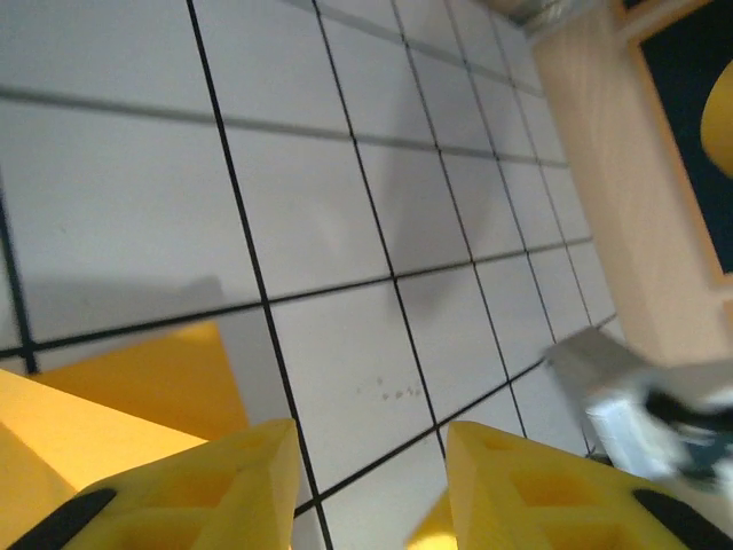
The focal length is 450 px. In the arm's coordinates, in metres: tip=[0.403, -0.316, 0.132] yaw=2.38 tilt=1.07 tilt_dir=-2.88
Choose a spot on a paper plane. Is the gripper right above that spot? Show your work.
Paper plane: pixel (127, 391)
Spot straight below the gripper: (155, 449)
Error right in the image ≈ -0.014 m
Error up in the image ≈ 0.022 m
Image right, in the arm's axes = (cos(yaw), sin(yaw)) = (cos(2.38), sin(2.38)) = (-0.724, 0.690)
Image up, in the arm's axes = (-sin(yaw), cos(yaw)) = (-0.690, -0.724)
Move = error right × image right + error up × image up = -0.014 × (-0.724, 0.690) + 0.022 × (-0.690, -0.724) = (-0.005, -0.026) m
Goal = tip + move = (0.403, -0.316) + (-0.005, -0.026) = (0.398, -0.342) m
Length of the move = √((-0.005)² + (-0.026)²) = 0.026 m
Lined up (within 0.02 m)? 0.026 ≥ 0.02, so no
